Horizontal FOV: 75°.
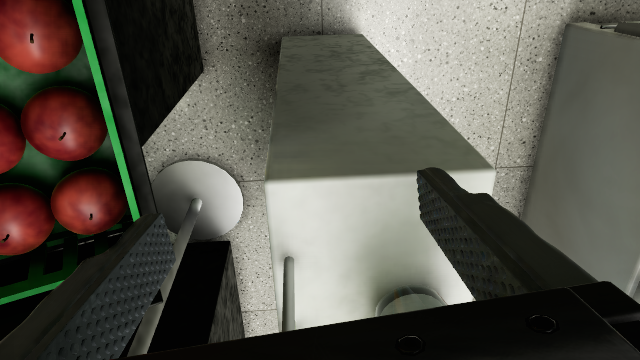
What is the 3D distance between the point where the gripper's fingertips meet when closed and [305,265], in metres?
0.29

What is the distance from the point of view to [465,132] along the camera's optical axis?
1.41 m

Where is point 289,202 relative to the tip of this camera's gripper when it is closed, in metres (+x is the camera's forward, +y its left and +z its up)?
(0.245, 0.020, -0.007)

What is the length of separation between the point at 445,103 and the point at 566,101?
352 mm

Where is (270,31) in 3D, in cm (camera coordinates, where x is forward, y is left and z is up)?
(122.3, 14.5, 43.4)

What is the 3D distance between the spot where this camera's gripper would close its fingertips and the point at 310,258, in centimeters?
28.8

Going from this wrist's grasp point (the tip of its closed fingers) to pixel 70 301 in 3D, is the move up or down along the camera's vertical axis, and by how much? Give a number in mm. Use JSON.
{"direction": "down", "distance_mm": 18}

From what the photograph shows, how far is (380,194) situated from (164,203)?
1175 millimetres

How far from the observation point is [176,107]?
131.0 centimetres

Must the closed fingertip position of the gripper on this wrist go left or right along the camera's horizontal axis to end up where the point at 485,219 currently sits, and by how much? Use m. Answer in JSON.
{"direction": "right", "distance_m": 0.061}

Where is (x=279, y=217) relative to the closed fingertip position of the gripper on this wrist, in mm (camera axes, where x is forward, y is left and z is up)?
(252, 31, -23)

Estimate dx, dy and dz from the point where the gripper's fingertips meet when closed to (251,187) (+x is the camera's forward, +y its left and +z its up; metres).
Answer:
(1.271, 0.227, -0.010)

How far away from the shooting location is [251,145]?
1.38 metres

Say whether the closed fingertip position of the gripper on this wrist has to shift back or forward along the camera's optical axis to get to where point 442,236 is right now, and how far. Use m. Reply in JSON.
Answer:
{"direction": "back", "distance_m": 0.030}

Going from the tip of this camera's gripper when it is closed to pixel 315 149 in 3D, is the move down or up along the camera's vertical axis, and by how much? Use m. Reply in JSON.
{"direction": "up", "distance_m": 0.051}

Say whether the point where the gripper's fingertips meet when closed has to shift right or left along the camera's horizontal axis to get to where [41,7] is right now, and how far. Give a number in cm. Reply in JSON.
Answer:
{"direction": "left", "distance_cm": 23.6}

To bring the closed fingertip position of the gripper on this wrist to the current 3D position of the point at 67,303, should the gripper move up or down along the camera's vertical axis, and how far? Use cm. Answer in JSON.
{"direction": "down", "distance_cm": 1.8}

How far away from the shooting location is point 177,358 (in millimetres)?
71

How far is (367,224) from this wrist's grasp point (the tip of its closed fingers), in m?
0.27

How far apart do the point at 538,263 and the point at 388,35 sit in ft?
4.08
